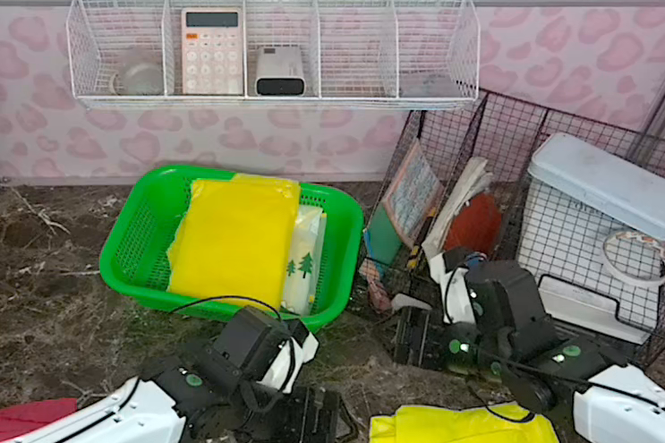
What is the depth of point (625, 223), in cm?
88.0
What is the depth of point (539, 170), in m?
0.93
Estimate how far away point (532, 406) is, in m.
0.61
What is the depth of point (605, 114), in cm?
116.9
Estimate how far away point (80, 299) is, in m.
1.08
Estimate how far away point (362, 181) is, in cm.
123.9
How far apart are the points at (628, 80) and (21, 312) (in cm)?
106.3
